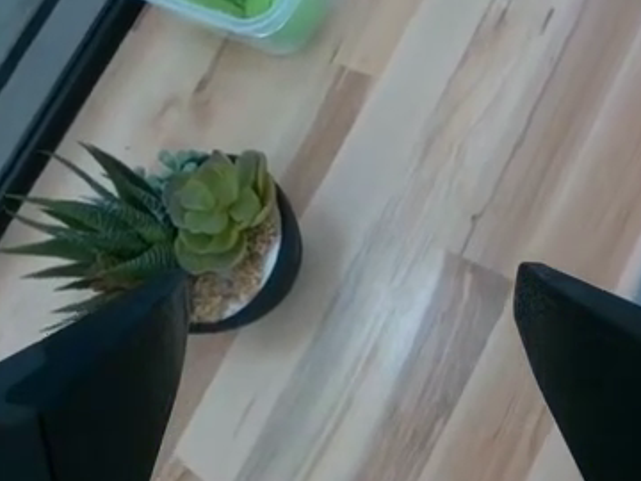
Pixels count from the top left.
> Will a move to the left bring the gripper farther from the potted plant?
No
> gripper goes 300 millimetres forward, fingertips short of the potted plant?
No
